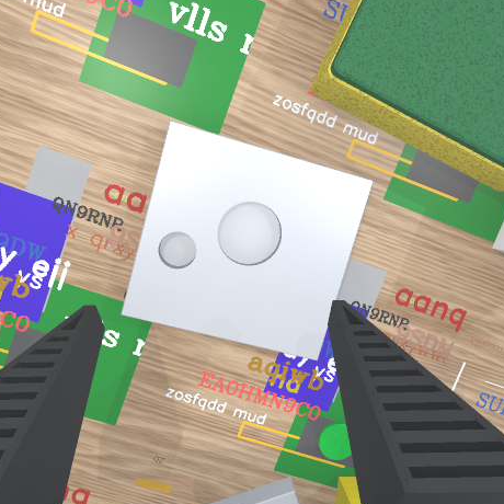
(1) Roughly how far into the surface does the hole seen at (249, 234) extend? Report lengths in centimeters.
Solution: 0.4 cm
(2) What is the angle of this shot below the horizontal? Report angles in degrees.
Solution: 78°
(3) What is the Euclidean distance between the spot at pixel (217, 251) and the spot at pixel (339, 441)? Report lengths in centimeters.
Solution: 12.2 cm
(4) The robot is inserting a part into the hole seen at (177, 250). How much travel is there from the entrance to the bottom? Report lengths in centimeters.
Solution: 0.6 cm
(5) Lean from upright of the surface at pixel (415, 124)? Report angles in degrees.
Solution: 0°
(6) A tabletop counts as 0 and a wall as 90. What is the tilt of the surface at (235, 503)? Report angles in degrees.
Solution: 89°
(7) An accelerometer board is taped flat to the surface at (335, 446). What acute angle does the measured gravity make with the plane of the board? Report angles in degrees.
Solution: 90°
